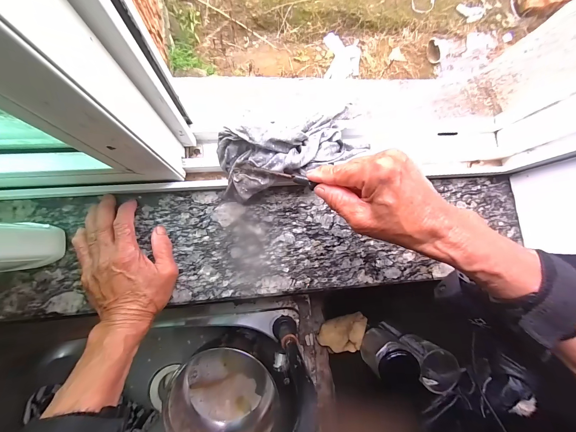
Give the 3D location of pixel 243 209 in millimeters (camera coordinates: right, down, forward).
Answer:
(-57, -8, 319)

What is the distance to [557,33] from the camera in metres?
0.32

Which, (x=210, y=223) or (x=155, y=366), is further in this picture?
(x=155, y=366)

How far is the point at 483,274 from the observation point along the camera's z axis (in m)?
0.18

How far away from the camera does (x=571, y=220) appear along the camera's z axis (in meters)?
0.30

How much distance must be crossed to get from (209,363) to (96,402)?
15.84 inches

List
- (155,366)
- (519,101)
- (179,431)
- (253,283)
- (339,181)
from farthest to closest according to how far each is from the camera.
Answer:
(155,366), (179,431), (519,101), (253,283), (339,181)

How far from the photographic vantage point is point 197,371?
551 millimetres

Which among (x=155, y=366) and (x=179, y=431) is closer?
(x=179, y=431)

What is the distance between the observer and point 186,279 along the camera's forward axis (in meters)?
0.31

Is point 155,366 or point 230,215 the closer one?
point 230,215

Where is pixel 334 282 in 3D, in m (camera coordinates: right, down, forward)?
(0.060, 0.087, 0.324)

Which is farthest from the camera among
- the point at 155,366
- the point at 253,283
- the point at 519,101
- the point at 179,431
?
the point at 155,366

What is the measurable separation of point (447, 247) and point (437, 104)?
1.070 feet

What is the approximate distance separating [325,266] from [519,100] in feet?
1.17

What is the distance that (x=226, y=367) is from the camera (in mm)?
567

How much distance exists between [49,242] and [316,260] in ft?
1.00

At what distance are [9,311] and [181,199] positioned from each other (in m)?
0.22

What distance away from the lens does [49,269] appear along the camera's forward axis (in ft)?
0.96

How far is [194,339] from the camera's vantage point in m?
0.56

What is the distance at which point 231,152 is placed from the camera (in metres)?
0.29

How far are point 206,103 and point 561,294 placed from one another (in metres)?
0.39

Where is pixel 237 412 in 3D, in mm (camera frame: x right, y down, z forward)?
(-110, 430, 549)
